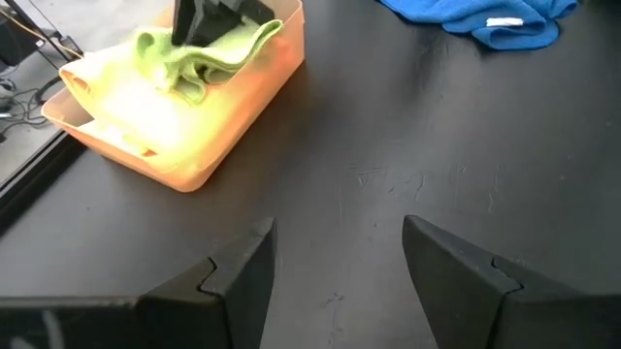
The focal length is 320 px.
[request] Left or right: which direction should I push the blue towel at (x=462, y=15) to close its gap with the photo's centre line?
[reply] left
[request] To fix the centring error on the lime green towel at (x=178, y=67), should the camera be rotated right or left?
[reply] left
